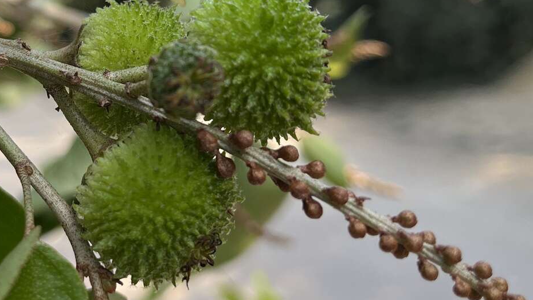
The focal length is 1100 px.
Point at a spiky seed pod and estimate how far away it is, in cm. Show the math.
Pixel: (155, 206)
Opposite edges: (93, 164), (216, 247)
Size in the image = sqrt((216 - 93)**2 + (247 - 164)**2) = 148 px
Actual size ~ 1.8 cm
Distance from the camera = focal length * actual size / size in the image = 1100 * 1.8 / 148 = 13.4 cm
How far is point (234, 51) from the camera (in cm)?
14.2
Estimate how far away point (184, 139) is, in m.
0.137
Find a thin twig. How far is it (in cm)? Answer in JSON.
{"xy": [65, 218], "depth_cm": 13.4}
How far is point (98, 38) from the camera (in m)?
0.149
